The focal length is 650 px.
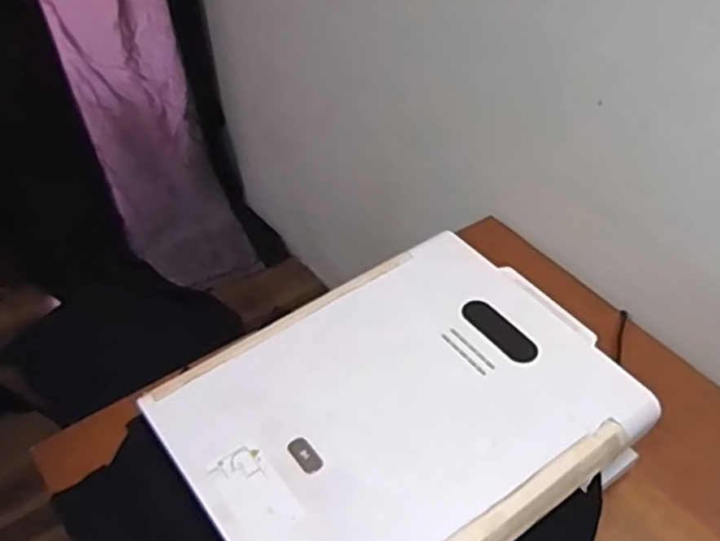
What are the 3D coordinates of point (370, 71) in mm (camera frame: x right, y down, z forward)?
(36, -614, 2161)

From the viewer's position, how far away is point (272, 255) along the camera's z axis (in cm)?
250.1

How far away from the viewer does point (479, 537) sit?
64.7 centimetres

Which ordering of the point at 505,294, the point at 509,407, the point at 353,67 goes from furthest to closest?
the point at 353,67 > the point at 505,294 > the point at 509,407

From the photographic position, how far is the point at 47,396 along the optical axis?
4.866 ft

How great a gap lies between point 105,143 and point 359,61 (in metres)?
0.866

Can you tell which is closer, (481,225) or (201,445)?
(201,445)

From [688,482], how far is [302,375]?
567 mm

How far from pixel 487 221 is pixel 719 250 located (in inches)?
16.15

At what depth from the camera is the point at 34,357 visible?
140.6cm

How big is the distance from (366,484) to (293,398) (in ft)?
0.455

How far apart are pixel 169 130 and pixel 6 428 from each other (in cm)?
109.6

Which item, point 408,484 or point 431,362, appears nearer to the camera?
point 408,484

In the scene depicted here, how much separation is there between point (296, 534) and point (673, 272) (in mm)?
828

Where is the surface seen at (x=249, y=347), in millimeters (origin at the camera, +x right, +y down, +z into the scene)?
(-141, 102, 831)

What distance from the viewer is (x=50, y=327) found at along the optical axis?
4.581 ft

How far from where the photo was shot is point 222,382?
2.581ft

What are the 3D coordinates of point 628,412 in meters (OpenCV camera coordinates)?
(0.316, 0.168, 0.736)

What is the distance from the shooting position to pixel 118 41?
6.964 feet

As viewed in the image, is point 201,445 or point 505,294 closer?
point 201,445

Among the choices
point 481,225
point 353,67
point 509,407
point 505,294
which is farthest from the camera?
point 353,67

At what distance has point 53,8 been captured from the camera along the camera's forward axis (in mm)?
1981

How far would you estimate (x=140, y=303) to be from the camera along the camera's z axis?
4.948 ft
